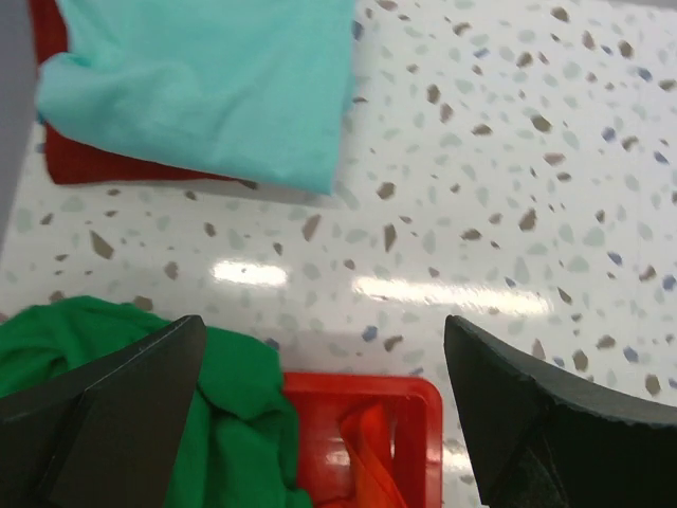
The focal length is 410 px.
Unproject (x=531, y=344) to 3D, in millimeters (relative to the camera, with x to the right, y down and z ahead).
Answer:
(172, 80, 378)

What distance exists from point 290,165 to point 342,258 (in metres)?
0.099

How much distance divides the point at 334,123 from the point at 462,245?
6.42 inches

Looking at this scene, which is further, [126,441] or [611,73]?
[611,73]

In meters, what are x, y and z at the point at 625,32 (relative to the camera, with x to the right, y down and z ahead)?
(0.296, -0.238, 0.431)

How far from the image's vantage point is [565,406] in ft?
0.234

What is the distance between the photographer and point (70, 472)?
0.074m

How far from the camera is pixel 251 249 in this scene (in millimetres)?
379

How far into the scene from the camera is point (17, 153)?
383 millimetres

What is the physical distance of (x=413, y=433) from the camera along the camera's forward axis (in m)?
0.312

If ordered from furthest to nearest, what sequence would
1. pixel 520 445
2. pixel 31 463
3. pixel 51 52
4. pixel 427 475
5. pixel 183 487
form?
pixel 51 52
pixel 427 475
pixel 183 487
pixel 520 445
pixel 31 463

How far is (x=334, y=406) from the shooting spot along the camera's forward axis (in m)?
0.353

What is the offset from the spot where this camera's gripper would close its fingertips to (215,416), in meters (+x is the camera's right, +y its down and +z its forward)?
(-0.084, 0.088, 0.143)

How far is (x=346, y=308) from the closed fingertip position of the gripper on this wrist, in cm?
22.8

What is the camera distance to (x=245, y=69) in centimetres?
32.2

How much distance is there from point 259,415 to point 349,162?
238mm

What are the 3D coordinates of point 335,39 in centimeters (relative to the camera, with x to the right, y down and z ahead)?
(-0.8, -18.0, 34.0)

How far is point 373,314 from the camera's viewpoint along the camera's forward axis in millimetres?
376

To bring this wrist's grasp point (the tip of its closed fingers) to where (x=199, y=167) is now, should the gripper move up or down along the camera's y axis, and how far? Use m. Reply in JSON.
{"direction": "up", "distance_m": 0.096}

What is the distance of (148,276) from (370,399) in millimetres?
225

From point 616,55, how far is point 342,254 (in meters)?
0.357

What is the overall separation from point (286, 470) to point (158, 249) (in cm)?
22.1

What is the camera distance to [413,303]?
379mm

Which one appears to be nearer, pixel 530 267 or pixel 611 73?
pixel 530 267

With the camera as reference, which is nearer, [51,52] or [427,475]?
[427,475]

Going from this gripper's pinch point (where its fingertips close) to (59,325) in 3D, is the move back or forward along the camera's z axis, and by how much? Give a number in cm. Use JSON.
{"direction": "forward", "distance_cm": 10.3}

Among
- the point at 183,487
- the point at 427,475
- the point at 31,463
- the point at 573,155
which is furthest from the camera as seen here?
the point at 573,155
